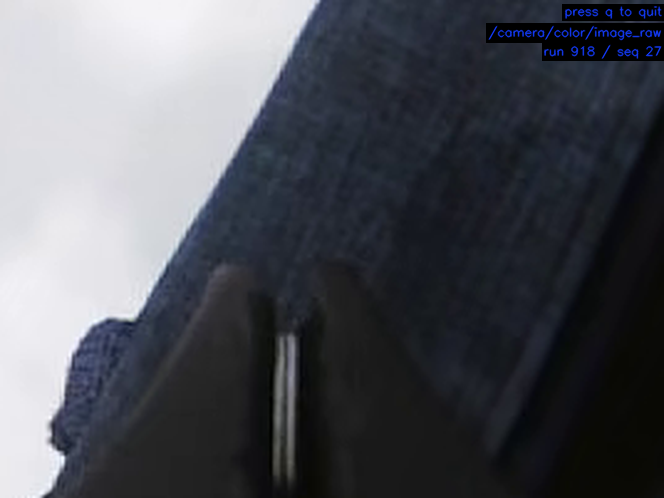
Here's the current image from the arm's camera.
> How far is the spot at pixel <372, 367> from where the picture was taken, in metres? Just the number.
0.097
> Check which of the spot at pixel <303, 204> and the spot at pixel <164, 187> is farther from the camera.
spot at pixel <164, 187>
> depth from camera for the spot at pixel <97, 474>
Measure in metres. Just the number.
0.083
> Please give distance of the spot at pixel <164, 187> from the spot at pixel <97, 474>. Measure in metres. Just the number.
0.414
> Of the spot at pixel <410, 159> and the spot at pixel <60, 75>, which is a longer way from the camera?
spot at pixel <60, 75>
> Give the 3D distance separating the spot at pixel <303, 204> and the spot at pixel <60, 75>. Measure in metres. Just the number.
0.442
